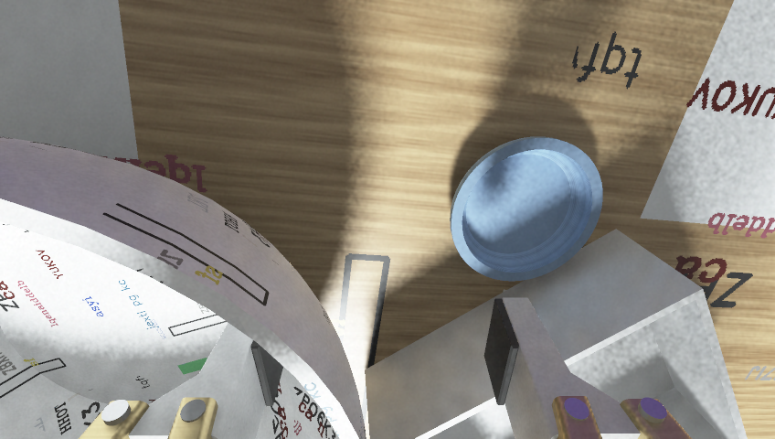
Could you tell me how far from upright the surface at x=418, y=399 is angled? about 0 deg
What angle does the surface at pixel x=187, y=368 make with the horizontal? about 0 deg
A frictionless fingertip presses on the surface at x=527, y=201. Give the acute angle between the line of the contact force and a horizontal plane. about 90 deg
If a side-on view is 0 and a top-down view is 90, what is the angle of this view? about 64 deg
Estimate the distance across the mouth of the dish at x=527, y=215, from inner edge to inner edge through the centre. about 45 millimetres
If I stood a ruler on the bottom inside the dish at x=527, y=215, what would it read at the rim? about 7 millimetres
